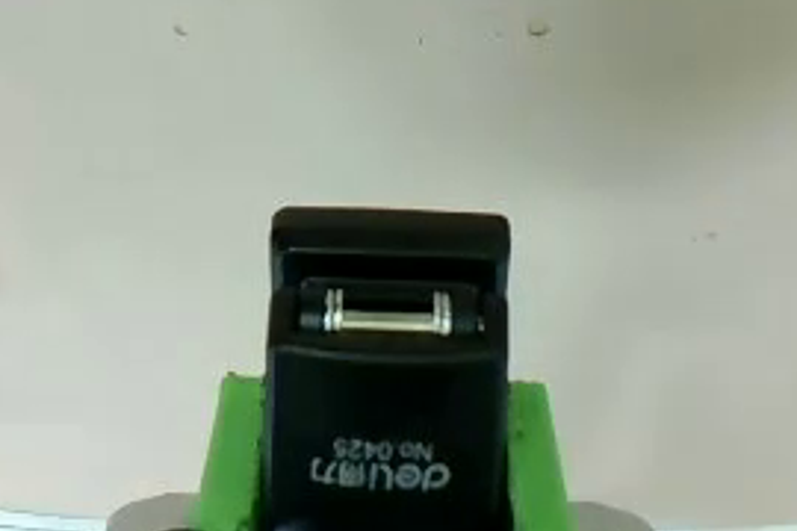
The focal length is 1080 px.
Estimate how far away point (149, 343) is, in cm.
38.5
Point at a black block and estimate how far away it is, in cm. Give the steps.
Pixel: (388, 352)
Opposite edges: (257, 493), (507, 504)
Apparent size = sqrt((507 - 257)^2 + (504 - 493)^2) = 250 px
Actual size: about 2.9 cm
Distance from the camera = focal length * actual size / apparent size = 1080 * 2.9 / 250 = 12.5 cm
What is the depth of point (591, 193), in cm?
29.7
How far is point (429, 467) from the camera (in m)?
0.12
